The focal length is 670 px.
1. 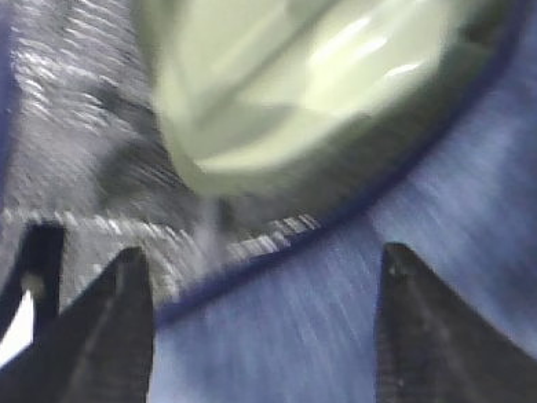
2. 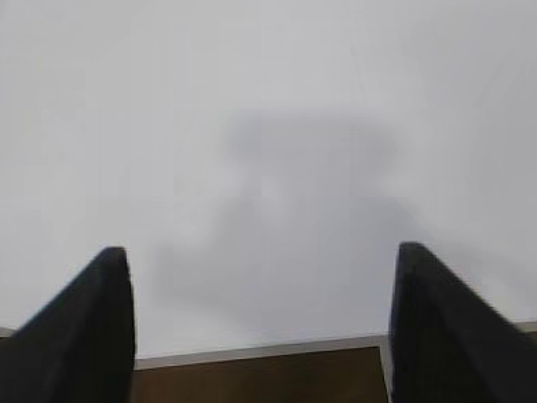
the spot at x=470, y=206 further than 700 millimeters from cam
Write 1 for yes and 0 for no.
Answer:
0
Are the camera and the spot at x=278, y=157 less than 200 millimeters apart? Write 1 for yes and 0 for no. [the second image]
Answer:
0
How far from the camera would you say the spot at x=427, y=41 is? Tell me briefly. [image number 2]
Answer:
Somewhere near 421 millimeters.
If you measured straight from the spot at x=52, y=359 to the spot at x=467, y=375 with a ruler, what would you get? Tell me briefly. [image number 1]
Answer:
About 49 millimeters, straight-line.
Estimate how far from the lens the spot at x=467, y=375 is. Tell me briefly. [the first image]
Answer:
Estimated at 80 millimeters.
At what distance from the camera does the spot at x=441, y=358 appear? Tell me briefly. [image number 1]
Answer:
Close to 85 millimeters.
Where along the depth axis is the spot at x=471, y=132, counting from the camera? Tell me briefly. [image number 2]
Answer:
386 millimeters, roughly.
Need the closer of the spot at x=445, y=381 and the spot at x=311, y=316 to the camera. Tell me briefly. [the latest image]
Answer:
The spot at x=445, y=381, I think.
